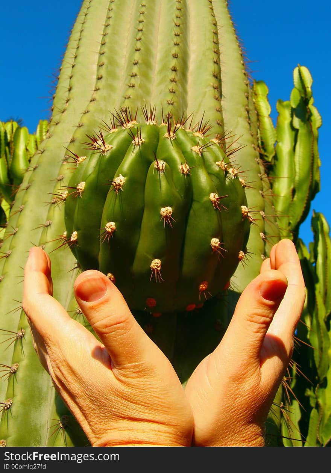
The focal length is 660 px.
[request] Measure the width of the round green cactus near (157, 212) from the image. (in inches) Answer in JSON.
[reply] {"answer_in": 7.1}
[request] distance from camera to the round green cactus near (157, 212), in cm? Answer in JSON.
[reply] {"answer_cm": 57.8}
